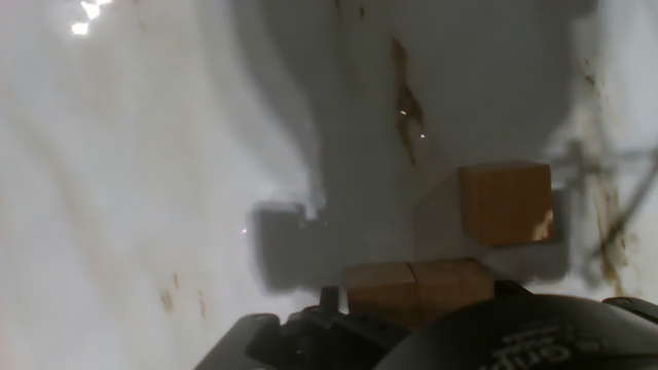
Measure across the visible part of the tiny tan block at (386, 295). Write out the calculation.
Physical size ≈ 2.7 cm
Opposite edges: (347, 299), (417, 293)
Size in pixels = √((417 − 347)² + (299 − 293)²) = 70 px
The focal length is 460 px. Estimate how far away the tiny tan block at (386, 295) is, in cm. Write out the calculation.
Distance = focal length × physical size ÷ size in pixels = 460 × 2.7 ÷ 70 = 17.7 cm
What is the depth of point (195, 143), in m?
0.21
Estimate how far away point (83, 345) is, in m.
0.23
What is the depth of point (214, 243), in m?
0.22
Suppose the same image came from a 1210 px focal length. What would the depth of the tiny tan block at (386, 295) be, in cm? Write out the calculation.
Distance = focal length × physical size ÷ size in pixels = 1210 × 2.7 ÷ 70 = 46.7 cm
